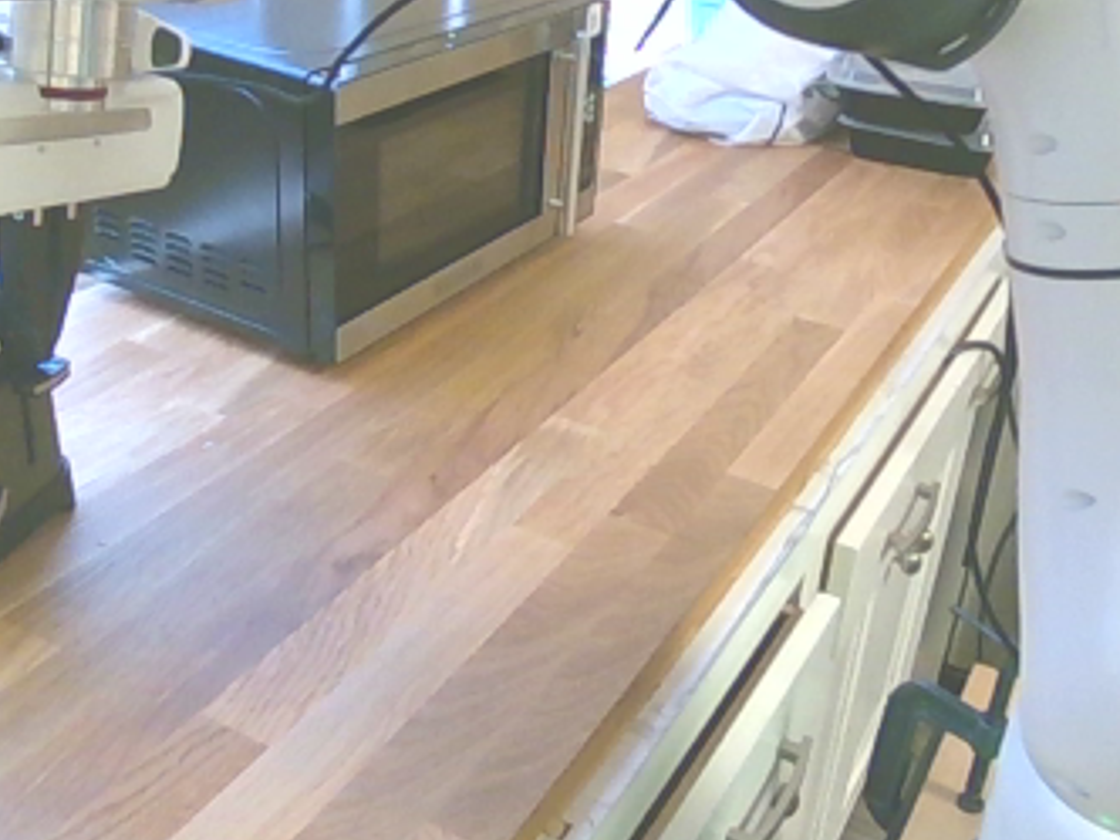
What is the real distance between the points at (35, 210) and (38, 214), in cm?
0.4
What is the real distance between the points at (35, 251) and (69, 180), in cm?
4.5
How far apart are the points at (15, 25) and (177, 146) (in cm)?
15.2
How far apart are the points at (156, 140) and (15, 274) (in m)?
0.120
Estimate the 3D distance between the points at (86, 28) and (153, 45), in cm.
6.3
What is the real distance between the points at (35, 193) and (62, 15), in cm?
10.4
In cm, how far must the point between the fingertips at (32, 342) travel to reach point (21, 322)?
1.9
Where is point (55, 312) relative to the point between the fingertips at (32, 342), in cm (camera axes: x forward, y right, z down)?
-0.4, 1.6, -1.8
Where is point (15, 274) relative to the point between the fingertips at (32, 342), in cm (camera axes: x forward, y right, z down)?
-2.8, 0.4, -4.0
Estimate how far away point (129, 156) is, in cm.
80.6
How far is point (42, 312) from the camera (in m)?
0.781
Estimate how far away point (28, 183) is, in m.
0.735
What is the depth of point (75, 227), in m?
0.789
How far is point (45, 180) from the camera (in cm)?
74.6
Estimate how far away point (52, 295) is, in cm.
78.5
